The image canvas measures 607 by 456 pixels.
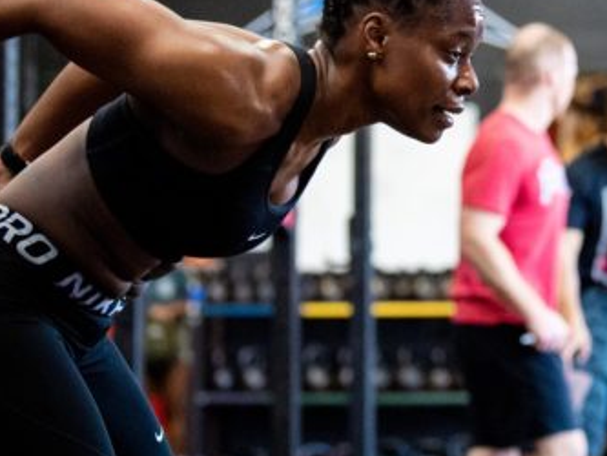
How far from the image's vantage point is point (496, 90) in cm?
1102

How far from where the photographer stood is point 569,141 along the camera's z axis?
47.0ft

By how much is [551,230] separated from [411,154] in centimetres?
673

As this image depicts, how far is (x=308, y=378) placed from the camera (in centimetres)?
1077

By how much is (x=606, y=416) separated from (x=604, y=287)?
1.27ft

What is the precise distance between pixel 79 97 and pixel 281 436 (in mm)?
3405

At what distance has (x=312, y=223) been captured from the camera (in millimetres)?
11921

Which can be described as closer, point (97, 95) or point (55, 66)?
point (97, 95)

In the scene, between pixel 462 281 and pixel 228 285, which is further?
pixel 228 285

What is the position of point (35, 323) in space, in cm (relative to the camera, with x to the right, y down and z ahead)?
(-32, 11, 239)

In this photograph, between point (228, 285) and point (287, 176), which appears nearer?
point (287, 176)

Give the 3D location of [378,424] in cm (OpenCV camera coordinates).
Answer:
(42, 111, 1111)

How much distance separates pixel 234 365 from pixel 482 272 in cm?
631

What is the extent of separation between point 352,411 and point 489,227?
1628mm

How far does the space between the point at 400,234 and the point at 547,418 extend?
6.92 meters

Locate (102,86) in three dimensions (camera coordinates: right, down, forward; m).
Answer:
(-0.26, -0.19, 2.60)

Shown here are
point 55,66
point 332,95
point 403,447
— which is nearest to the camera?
point 332,95

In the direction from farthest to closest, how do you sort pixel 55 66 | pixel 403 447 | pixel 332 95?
pixel 403 447 > pixel 55 66 > pixel 332 95

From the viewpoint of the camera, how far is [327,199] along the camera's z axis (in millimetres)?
11927

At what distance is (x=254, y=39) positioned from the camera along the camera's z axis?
2.33 meters

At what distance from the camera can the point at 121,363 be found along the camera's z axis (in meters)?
2.62

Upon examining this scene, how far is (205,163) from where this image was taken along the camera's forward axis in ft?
7.55

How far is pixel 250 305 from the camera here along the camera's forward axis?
10828 millimetres
